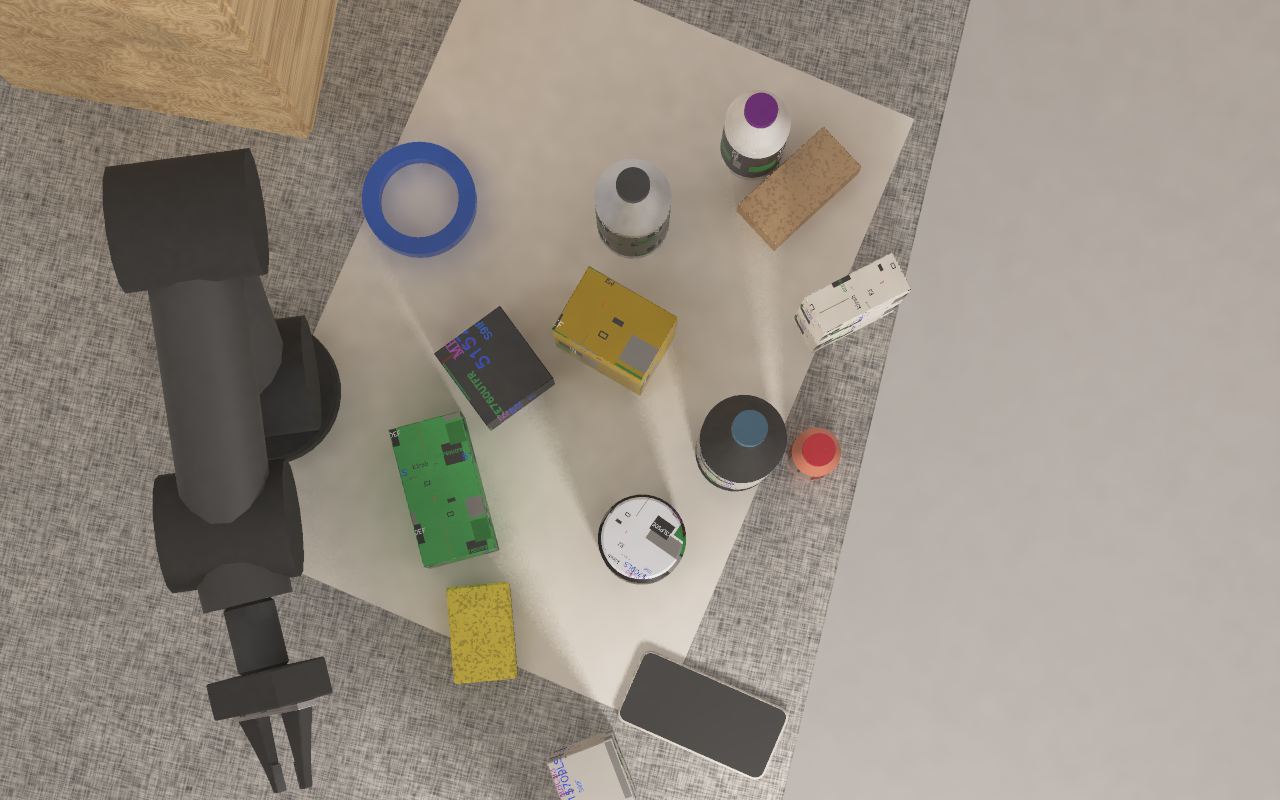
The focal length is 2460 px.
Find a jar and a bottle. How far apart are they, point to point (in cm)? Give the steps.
Jar: at (641, 539), depth ≈ 219.1 cm
Bottle: at (754, 134), depth ≈ 220.9 cm
Gap across the image ≈ 37.7 cm
Depth gap = 220.9 − 219.1 = 1.8 cm
Straight-line distance = √(gap across the image² + depth gap²) = √(37.7² + 1.8²) = 37.7 cm
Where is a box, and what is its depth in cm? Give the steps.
Location: (798, 188)
Edge pixels: (754, 229), (843, 147)
Size in the image = √((843 − 754)² + (229 − 147)²) = 121 px
True size ≈ 11.5 cm
Depth = focal length × true size / size in the image = 2460 × 11.5 / 121 = 233.8 cm
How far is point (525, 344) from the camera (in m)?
2.290
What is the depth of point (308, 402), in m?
2.178
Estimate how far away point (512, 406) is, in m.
2.285
